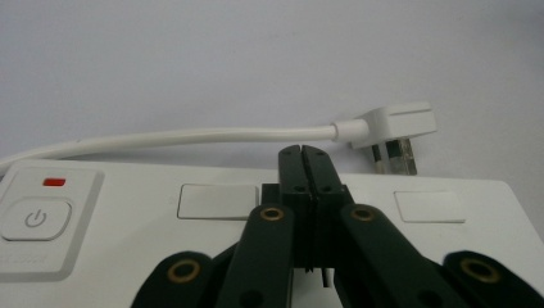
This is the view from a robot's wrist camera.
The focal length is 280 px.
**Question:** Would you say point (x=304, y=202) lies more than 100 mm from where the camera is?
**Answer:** no

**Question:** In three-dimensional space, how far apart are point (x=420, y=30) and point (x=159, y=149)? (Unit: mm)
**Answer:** approx. 247 mm

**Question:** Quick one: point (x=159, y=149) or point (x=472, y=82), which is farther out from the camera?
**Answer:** point (x=472, y=82)

